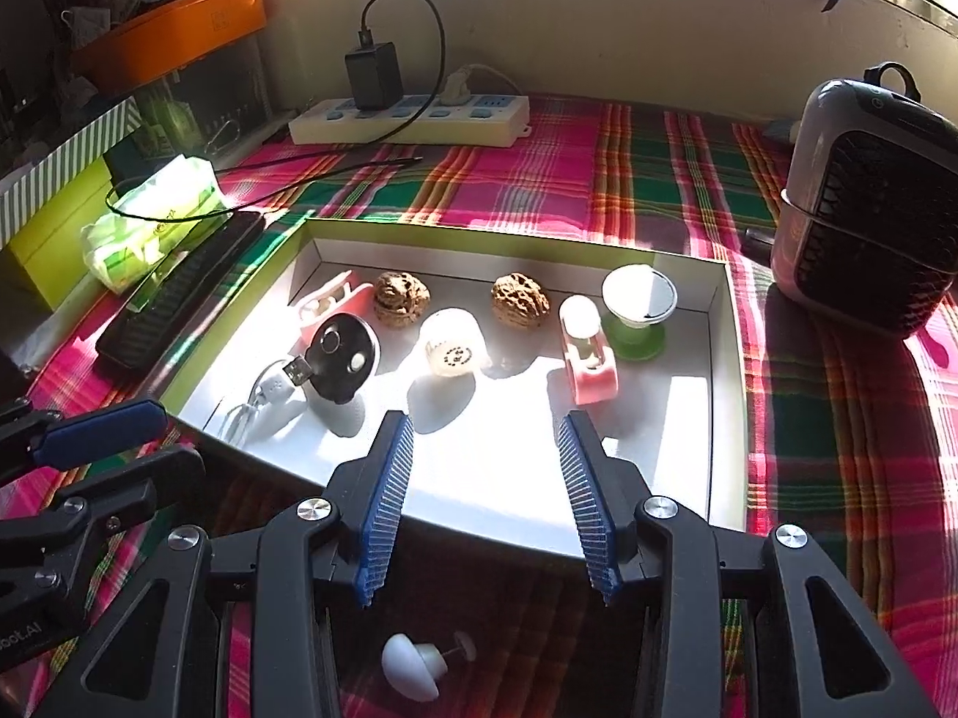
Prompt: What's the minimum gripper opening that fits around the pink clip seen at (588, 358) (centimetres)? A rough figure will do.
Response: About 2 cm across.

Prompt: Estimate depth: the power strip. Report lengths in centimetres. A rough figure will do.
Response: 37 cm or so.

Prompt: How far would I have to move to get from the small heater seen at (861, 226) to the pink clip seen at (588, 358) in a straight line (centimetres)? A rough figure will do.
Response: About 16 cm, straight-line.

